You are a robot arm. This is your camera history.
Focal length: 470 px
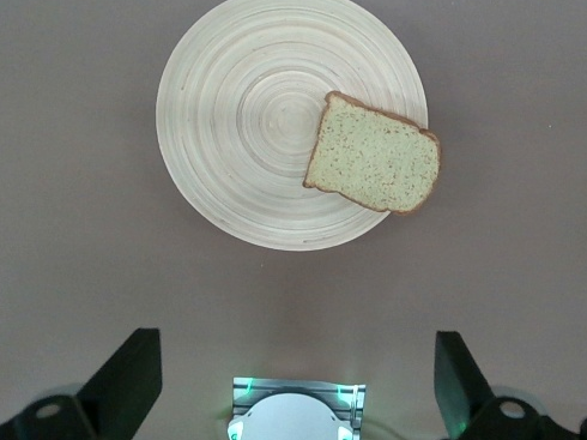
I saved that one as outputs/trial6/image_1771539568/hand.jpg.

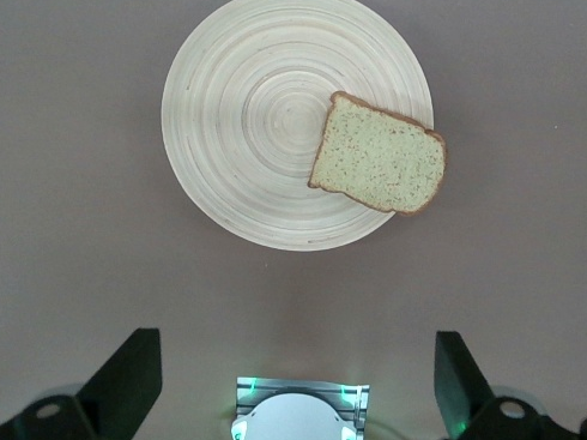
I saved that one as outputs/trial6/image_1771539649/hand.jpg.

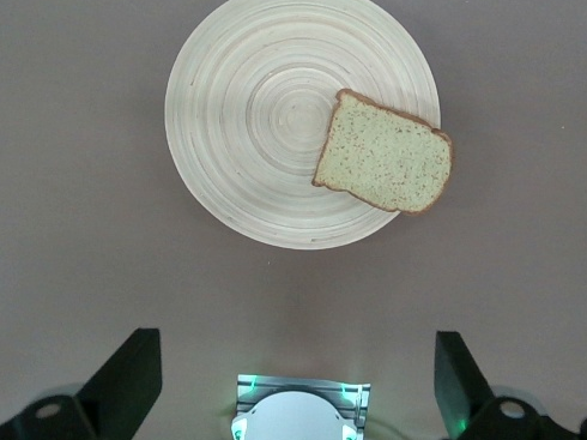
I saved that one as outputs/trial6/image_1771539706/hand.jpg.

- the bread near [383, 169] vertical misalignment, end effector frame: Up by 26 millimeters
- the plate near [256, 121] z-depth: 531 millimeters
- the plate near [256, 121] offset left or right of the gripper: Left by 73 millimeters
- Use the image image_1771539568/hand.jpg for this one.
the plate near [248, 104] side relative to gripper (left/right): Left
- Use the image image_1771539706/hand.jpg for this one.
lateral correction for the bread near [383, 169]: Right
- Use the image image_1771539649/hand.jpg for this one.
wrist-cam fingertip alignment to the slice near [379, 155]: Right by 64 millimeters, then up by 42 millimeters
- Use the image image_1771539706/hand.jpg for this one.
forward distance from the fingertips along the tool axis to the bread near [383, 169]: 350 millimeters
